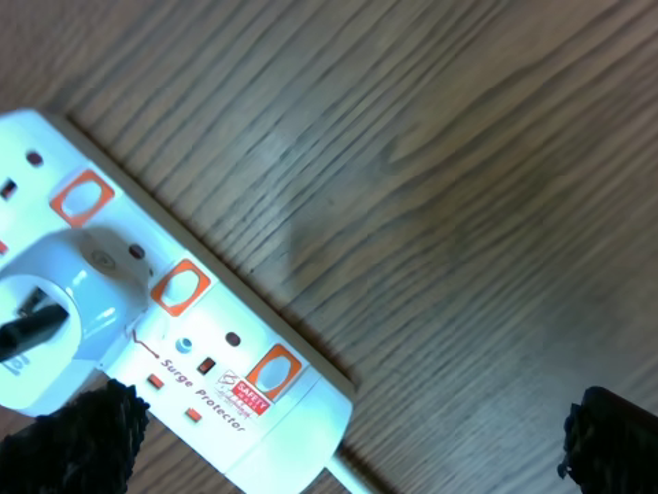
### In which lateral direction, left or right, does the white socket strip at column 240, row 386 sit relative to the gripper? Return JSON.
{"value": "left"}

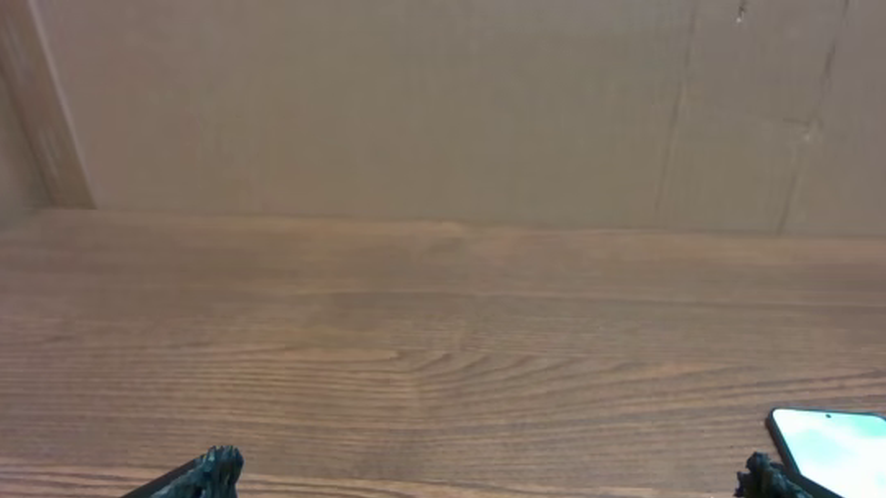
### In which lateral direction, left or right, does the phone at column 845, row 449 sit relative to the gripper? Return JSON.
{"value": "right"}

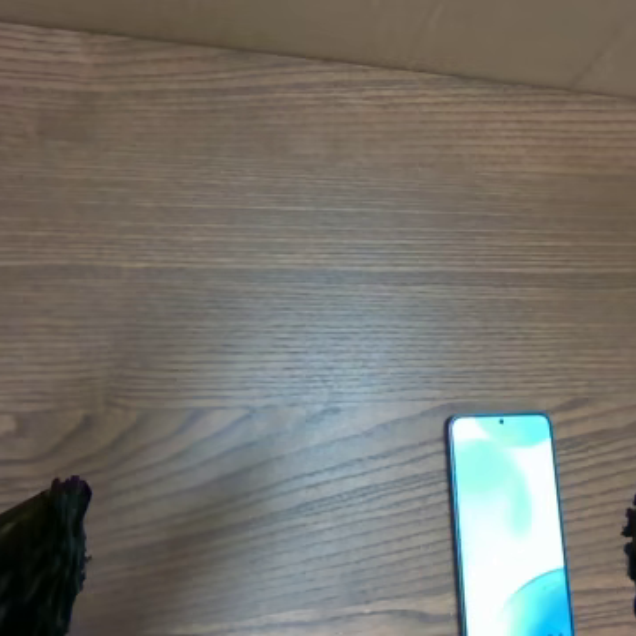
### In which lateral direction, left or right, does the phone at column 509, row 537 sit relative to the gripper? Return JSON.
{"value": "right"}

